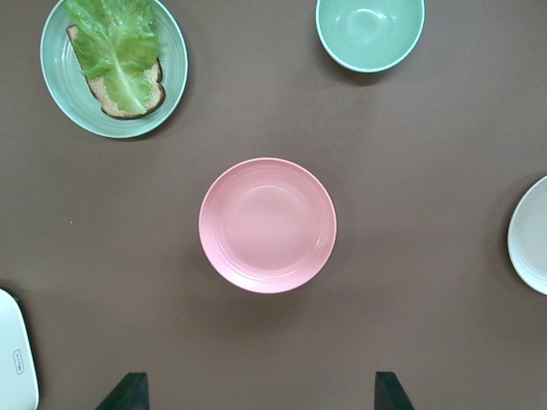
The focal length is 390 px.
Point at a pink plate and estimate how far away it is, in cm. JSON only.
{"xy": [267, 225], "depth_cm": 57.5}
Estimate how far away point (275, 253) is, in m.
0.582
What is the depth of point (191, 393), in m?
0.632
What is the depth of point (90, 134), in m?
0.559
